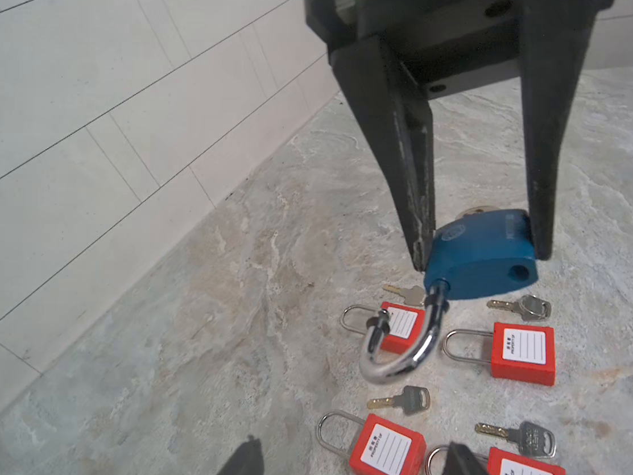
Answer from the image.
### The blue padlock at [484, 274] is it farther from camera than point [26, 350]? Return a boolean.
False

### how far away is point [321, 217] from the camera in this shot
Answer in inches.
It's 21.6 in away.

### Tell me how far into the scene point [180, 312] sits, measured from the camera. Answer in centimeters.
50.5 cm from the camera.

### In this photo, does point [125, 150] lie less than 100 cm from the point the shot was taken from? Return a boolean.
True

